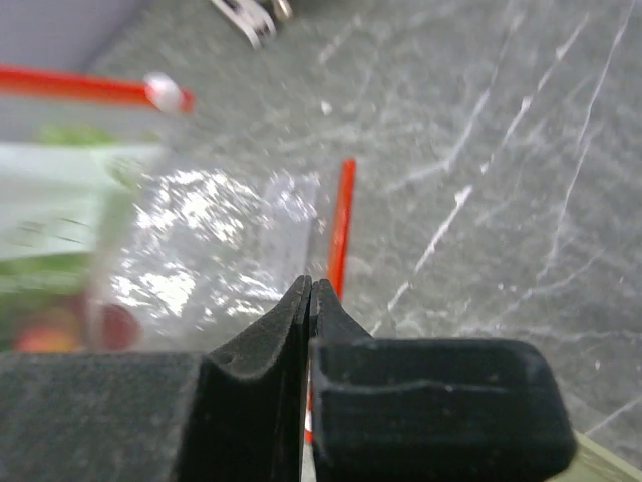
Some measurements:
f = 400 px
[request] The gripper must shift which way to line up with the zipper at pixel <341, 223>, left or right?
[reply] Right.
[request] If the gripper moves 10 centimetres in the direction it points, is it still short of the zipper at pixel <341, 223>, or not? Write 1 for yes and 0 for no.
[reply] 1
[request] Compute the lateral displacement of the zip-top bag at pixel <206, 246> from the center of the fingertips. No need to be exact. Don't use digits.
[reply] Twelve centimetres left.
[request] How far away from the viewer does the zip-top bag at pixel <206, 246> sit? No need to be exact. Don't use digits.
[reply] Forty-one centimetres.
